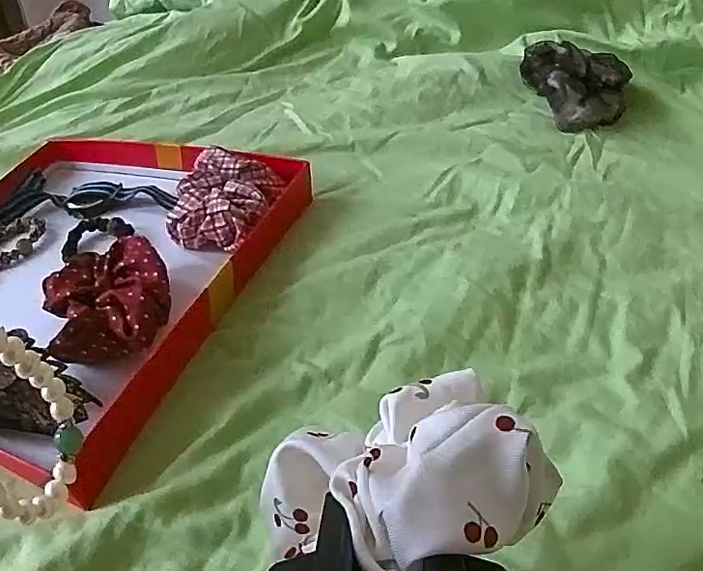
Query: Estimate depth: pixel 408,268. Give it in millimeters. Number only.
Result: 344
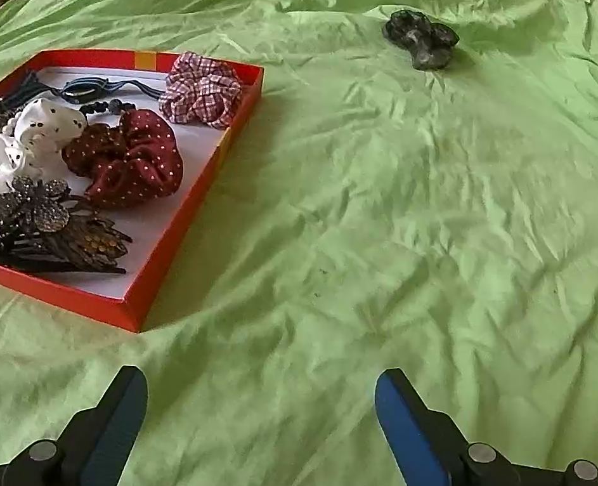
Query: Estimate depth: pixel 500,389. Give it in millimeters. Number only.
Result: 187
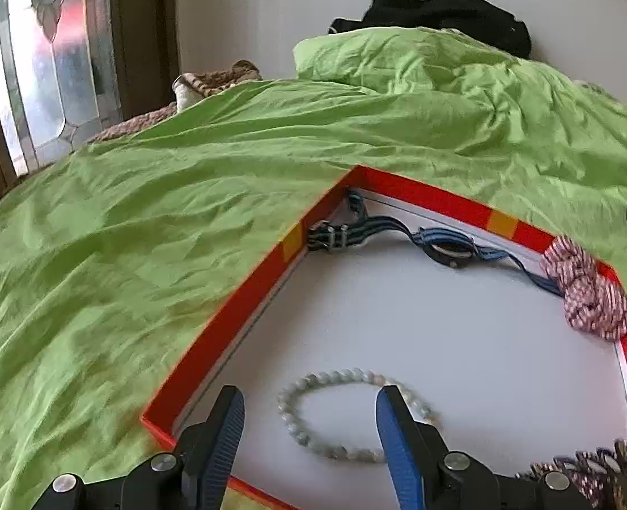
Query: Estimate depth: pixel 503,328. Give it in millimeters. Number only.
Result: 197
